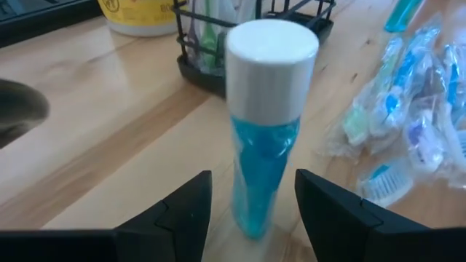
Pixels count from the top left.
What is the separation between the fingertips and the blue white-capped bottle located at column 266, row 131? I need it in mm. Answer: 52 mm.
